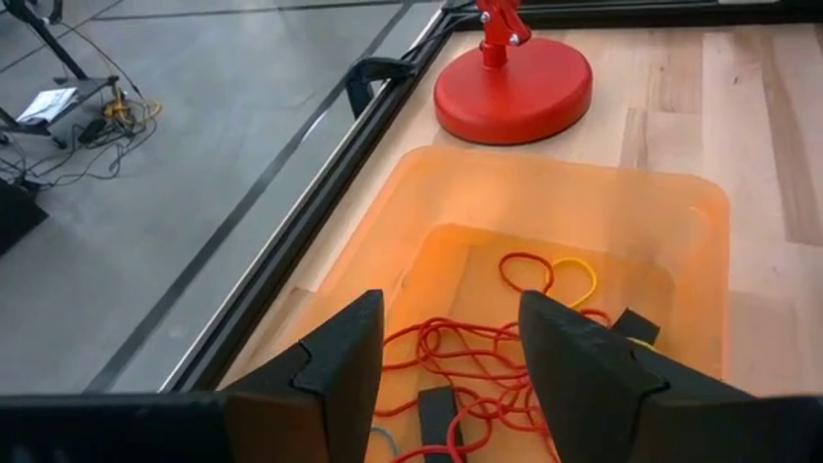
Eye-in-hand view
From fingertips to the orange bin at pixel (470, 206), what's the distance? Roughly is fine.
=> approximately 204 mm
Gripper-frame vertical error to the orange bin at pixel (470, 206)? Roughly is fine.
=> down: 29 mm
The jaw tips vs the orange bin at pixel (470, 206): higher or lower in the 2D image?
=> lower
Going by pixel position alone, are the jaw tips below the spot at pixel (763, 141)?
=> yes
